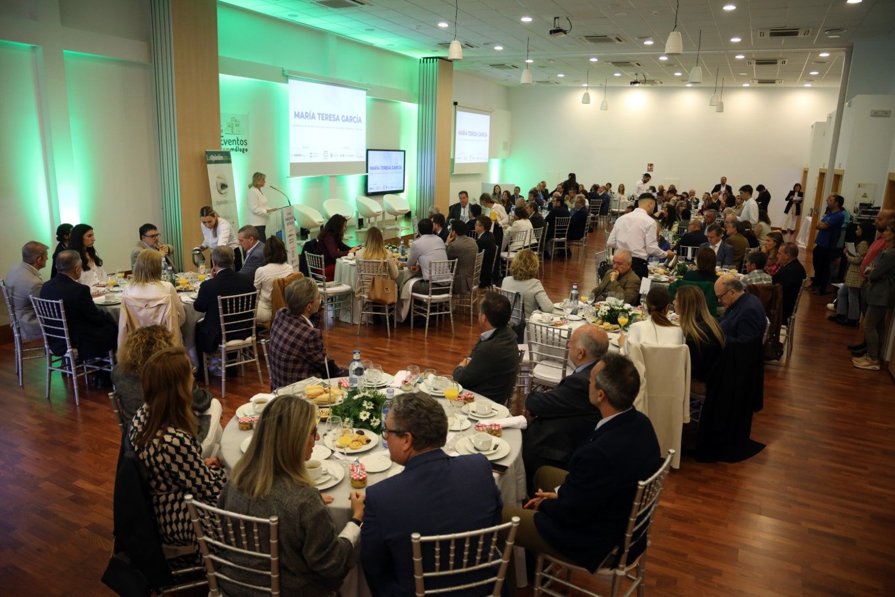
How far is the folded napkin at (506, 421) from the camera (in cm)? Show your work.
Edge pixels: (479, 420), (527, 424)
Physical span ≈ 25.3 cm
Span in pixels = √((527 − 479)² + (424 − 420)²) = 48 px
Focal length ≈ 600 px
Depth = focal length × physical span / span in pixels = 600 × 25.3 / 48 = 316.2 cm
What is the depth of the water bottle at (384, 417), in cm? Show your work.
Edge pixels: (391, 388), (382, 446)
Physical span ≈ 30.9 cm
Span in pixels = √((391 − 382)² + (446 − 388)²) = 59 px
Depth = focal length × physical span / span in pixels = 600 × 30.9 / 59 = 314.2 cm
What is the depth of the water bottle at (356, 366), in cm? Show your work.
Edge pixels: (357, 350), (356, 388)
Physical span ≈ 22.5 cm
Span in pixels = √((357 − 356)² + (388 − 350)²) = 38 px
Depth = focal length × physical span / span in pixels = 600 × 22.5 / 38 = 355.3 cm
